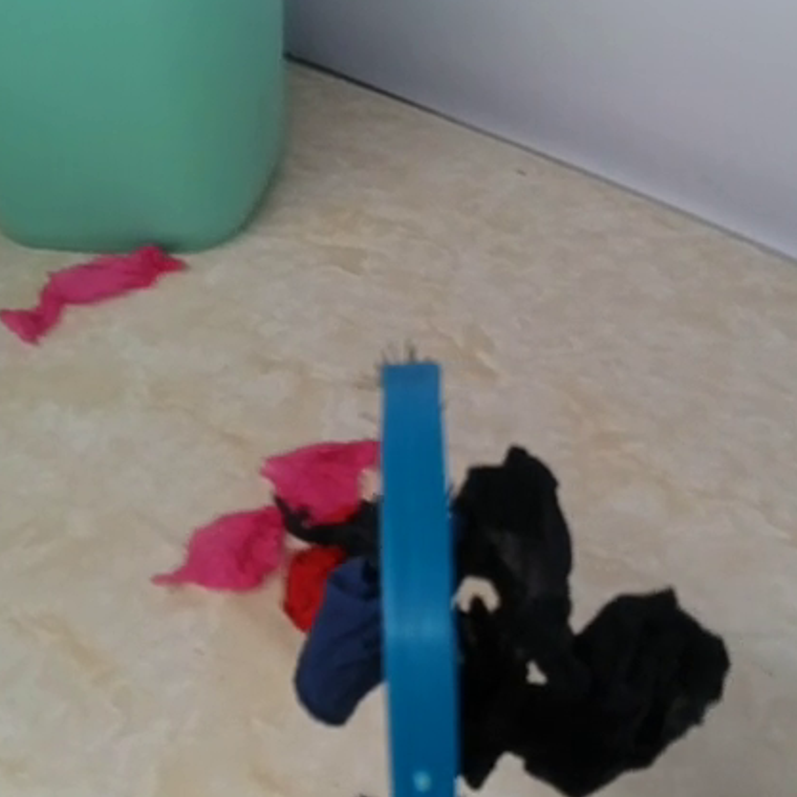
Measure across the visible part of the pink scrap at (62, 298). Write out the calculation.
Actual size ≈ 10.2 cm
Opposite edges: (7, 326), (161, 250)
Size in pixels = √((161 − 7)² + (326 − 250)²) = 172 px
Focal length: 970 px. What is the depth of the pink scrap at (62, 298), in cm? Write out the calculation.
Depth = focal length × actual size / size in pixels = 970 × 10.2 / 172 = 57.5 cm
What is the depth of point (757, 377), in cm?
50.6
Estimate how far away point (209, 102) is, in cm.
52.6
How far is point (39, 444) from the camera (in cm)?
46.2
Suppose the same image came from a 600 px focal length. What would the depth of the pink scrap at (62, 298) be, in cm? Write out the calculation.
Depth = focal length × actual size / size in pixels = 600 × 10.2 / 172 = 35.6 cm
